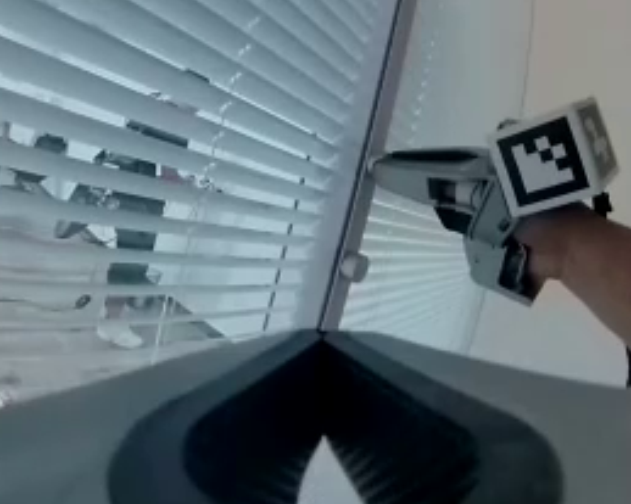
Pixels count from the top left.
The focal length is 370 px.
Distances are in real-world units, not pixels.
### Can you estimate how far the spot at x=349, y=40 is from the spot at x=15, y=66?
287 millimetres

### Which is at a greater distance from the camera, the spot at x=15, y=66 or the spot at x=505, y=293?
the spot at x=505, y=293

### The spot at x=330, y=125 and the spot at x=398, y=142: distance?
149 millimetres

### Depth to the spot at x=398, y=142, please.
449 millimetres

### Depth to the spot at x=71, y=1, please.
137 millimetres

### Can you tell how far the spot at x=320, y=322 is from the camera?
406 millimetres

### Give me the depth of the spot at x=349, y=40.
316 millimetres

